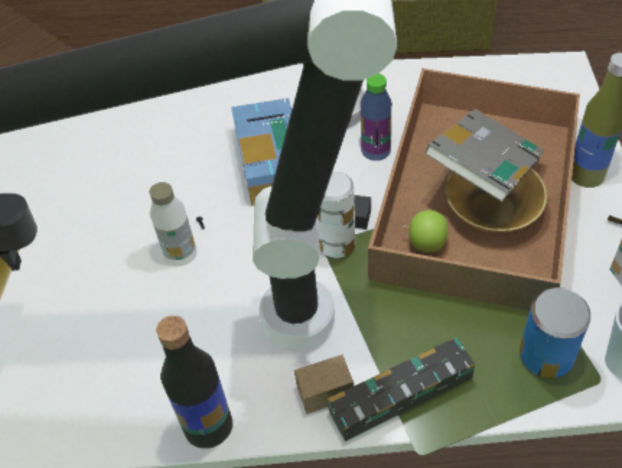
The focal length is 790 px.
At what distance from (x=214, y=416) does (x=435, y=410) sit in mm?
273

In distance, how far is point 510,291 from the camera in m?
1.05

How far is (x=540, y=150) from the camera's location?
1191 millimetres

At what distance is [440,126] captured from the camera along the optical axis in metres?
1.30

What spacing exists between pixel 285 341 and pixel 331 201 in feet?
0.63

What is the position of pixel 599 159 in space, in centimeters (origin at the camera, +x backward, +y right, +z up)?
(-115.4, 43.6, 11.3)

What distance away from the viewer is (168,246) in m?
1.12

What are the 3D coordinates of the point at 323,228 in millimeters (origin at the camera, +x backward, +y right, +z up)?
(-1101, 19, 7)

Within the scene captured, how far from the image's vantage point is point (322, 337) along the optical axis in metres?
1.06

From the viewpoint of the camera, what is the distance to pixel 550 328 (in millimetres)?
926

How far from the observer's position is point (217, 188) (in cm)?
124.9

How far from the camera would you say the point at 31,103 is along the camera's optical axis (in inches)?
29.60

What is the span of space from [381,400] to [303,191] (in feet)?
0.96
